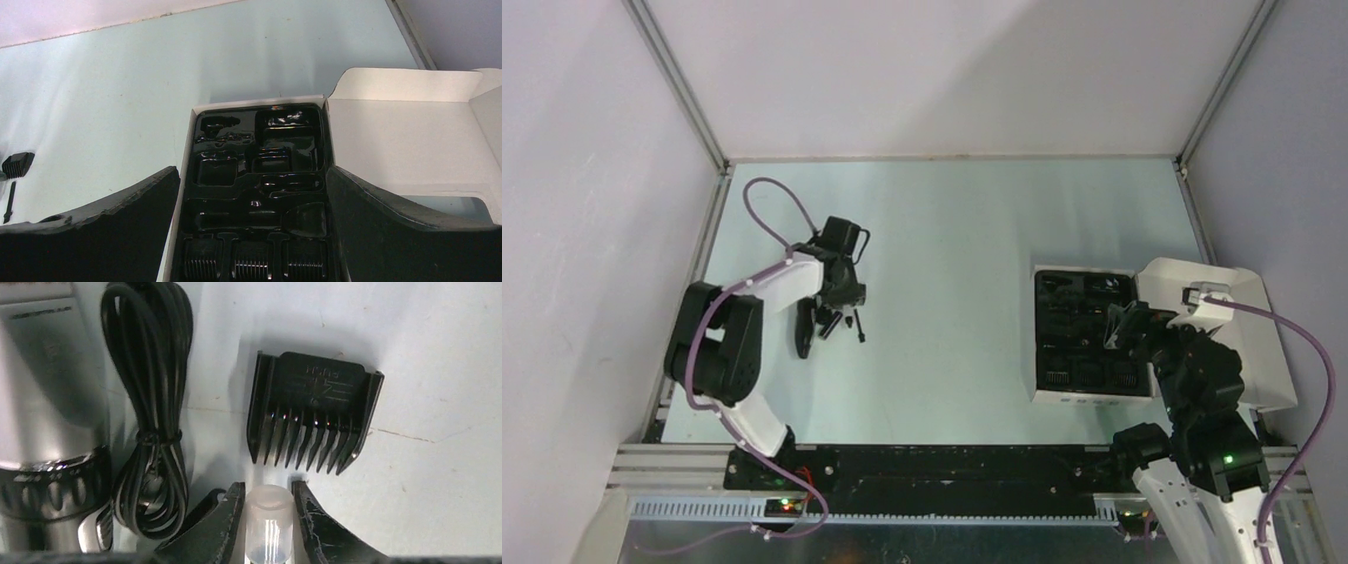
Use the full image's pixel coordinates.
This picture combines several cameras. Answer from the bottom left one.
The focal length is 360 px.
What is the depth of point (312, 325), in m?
0.136
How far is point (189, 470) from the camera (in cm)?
16.0
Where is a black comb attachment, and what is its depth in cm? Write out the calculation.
Location: (312, 413)
Opposite edges: (250, 403), (370, 422)
Apparent size = √((370 - 250)² + (422 - 403)²) = 121 px
Actual size ≈ 4.8 cm
Depth = focal length · actual size / apparent size = 360 · 4.8 / 121 = 14.3 cm
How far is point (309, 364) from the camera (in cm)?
13.2
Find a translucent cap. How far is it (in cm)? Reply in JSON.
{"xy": [267, 526], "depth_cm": 13.7}
